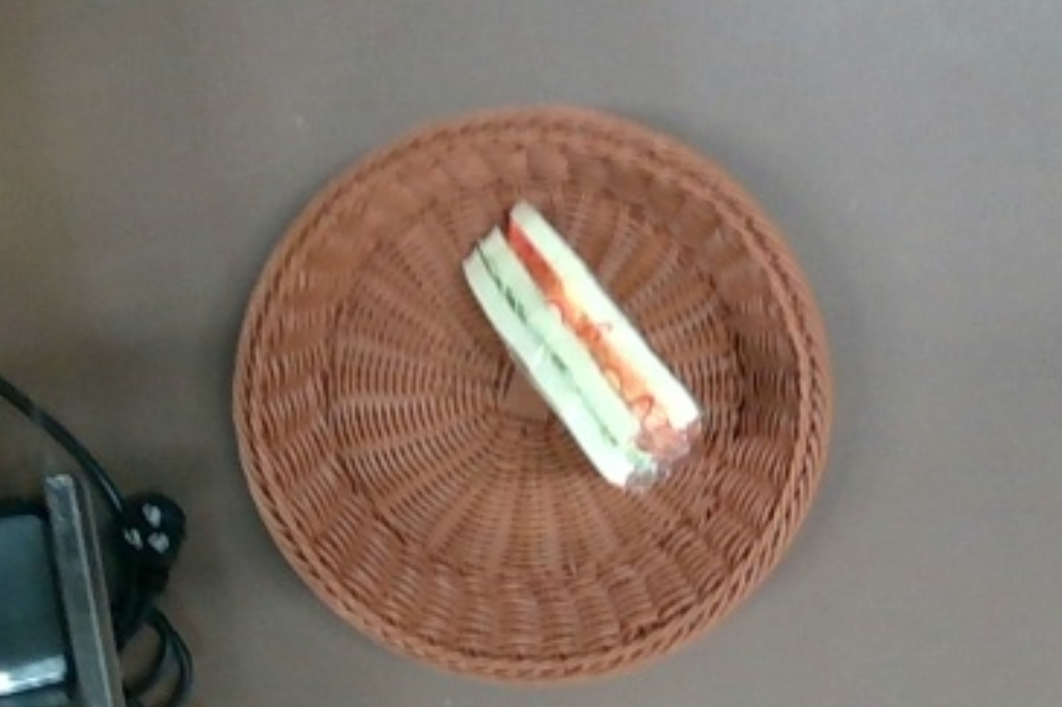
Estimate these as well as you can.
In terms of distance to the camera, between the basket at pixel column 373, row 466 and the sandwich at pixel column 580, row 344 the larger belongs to the basket.
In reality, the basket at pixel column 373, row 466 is 29.2cm wide.
